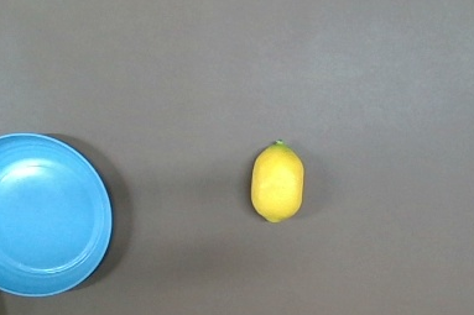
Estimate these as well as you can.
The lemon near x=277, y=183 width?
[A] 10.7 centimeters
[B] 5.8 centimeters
B

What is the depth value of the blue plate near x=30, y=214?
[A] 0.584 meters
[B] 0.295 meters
A

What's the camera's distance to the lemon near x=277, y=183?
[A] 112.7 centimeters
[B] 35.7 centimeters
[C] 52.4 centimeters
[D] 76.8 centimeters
C

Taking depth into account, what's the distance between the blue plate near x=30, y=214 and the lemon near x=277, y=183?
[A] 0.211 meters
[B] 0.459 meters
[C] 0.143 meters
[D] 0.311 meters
D

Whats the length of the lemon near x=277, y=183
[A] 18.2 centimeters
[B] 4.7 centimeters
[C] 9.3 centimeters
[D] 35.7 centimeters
C

